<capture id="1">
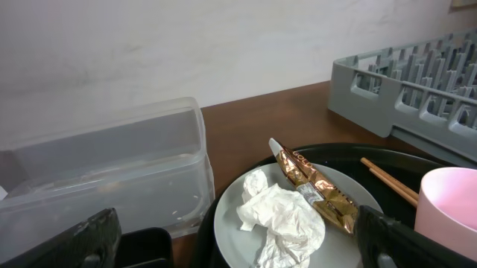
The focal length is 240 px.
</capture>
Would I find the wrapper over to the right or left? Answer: right
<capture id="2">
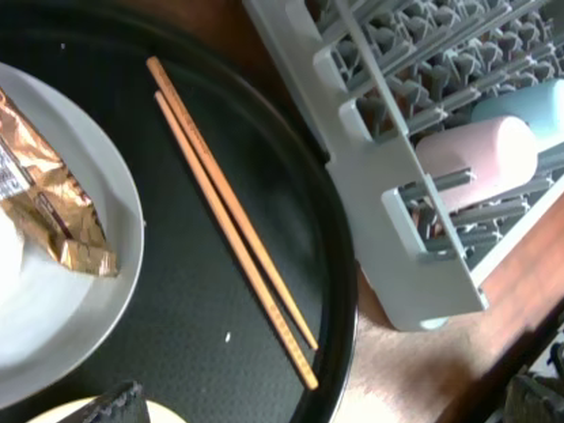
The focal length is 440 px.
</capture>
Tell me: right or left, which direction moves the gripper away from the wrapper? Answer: right
